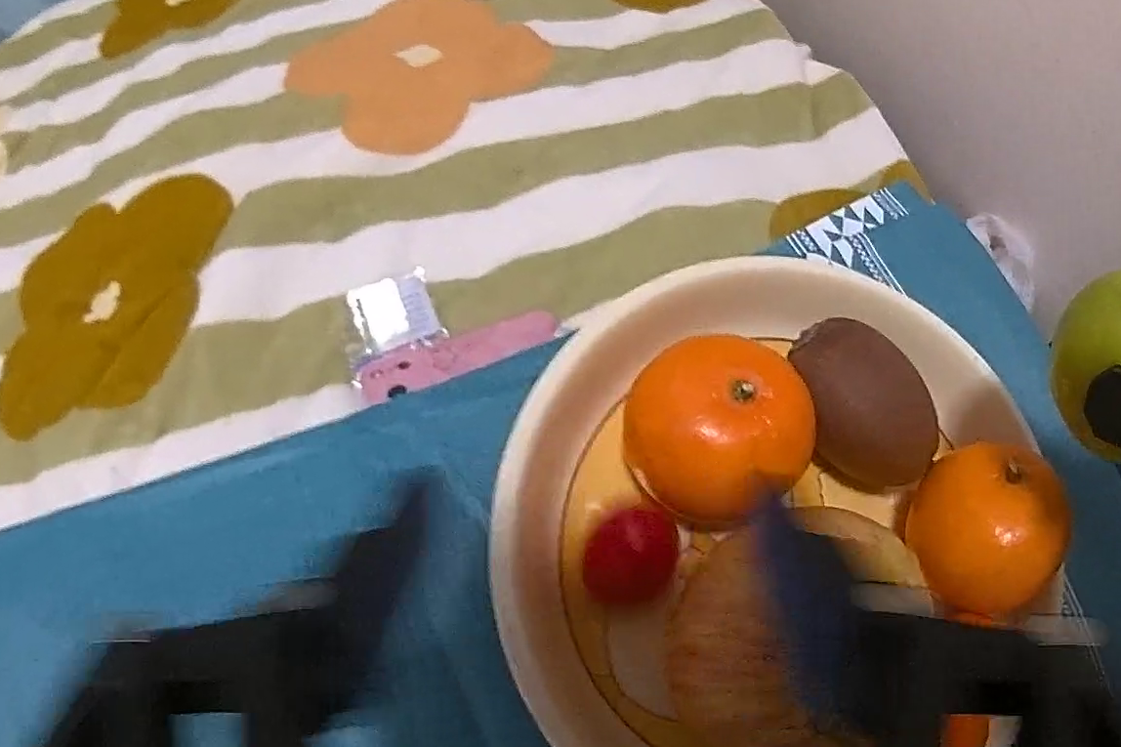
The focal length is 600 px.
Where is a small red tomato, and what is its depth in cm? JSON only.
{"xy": [629, 555], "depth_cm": 16.3}
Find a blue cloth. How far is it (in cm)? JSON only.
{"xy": [209, 560], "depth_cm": 16.1}
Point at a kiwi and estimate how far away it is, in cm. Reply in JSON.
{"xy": [864, 412], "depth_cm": 17.7}
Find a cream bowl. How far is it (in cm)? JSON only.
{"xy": [698, 306], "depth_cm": 20.4}
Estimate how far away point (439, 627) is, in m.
0.163
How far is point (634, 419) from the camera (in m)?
0.170
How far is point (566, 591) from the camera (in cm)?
16.6
